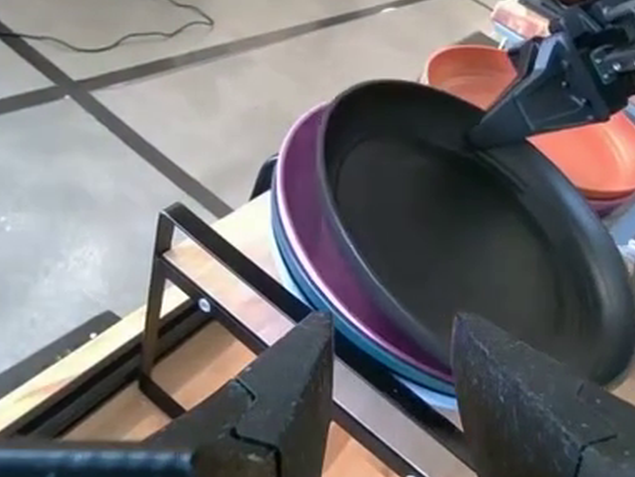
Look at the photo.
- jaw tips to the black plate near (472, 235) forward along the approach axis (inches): 8
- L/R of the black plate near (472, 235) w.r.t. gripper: right
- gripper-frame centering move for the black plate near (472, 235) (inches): 2 right; 2 down
